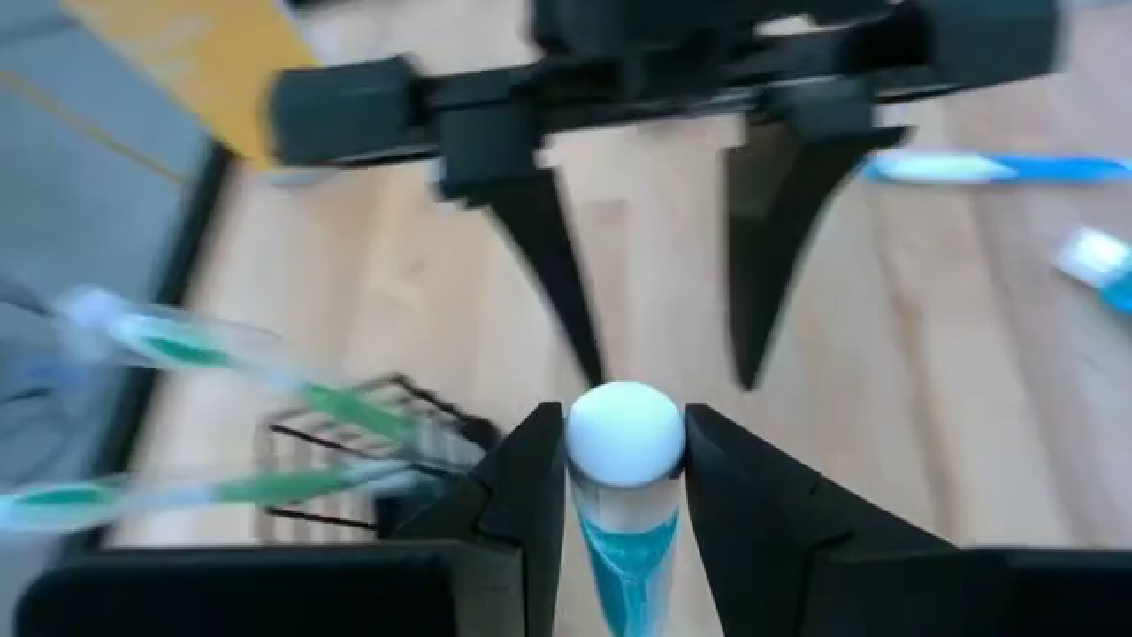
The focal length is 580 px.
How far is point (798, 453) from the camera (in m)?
0.281
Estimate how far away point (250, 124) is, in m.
0.403
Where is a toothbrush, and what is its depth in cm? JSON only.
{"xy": [910, 167], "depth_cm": 31.5}
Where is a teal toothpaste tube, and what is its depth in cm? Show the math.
Pixel: (623, 418)
Edge pixels: (577, 509), (678, 509)
Size in pixels = 678 - 577 = 101 px
Actual size ~ 1.9 cm
Distance from the camera = focal length * actual size / size in pixels = 580 * 1.9 / 101 = 10.9 cm
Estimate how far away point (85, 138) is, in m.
2.203
